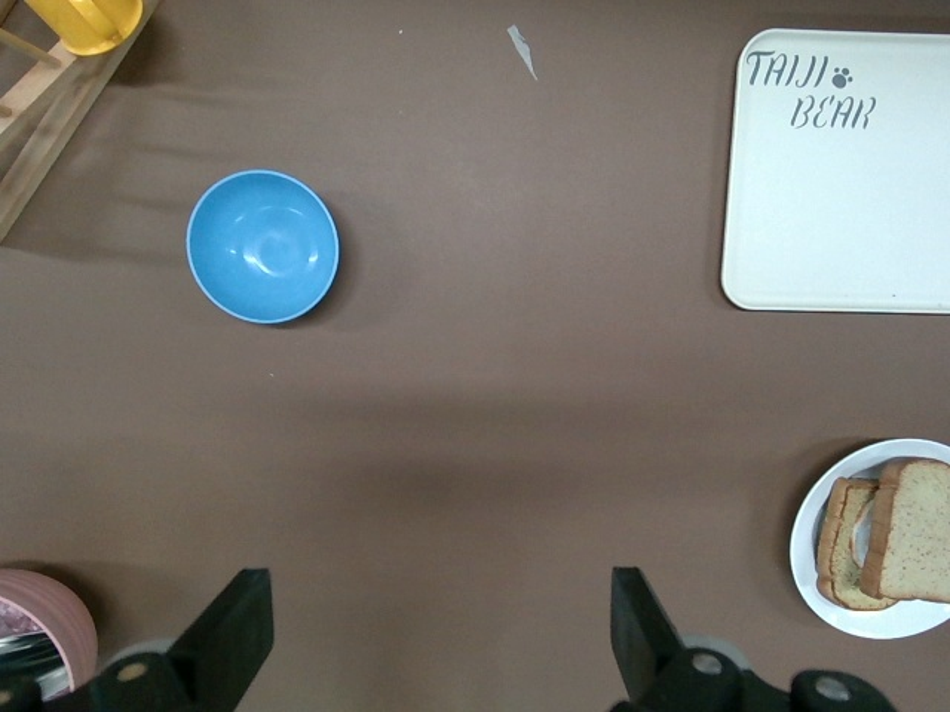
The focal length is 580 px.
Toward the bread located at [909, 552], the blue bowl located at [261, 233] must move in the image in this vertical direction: down.
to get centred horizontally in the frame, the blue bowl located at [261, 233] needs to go right.
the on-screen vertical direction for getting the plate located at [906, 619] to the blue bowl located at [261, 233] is up
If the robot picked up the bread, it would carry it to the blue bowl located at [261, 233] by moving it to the left in the frame.
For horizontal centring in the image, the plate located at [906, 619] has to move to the left.
